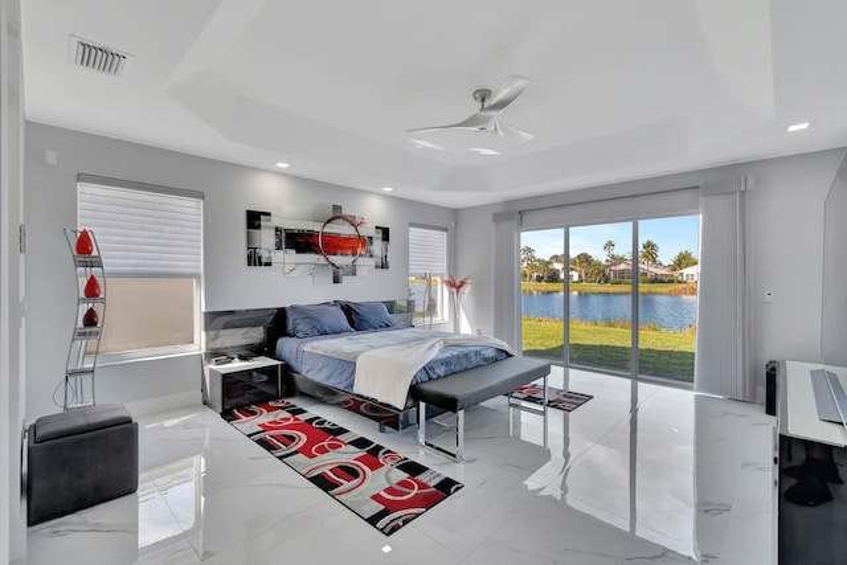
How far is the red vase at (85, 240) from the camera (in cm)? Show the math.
Endpoints: (84, 228), (84, 255)
Physical size ≈ 19.5 cm
Apparent size = 255 − 228 = 27 px
Focal length ≈ 400 px
Distance = focal length × physical size / apparent size = 400 × 19.5 / 27 = 288.9 cm
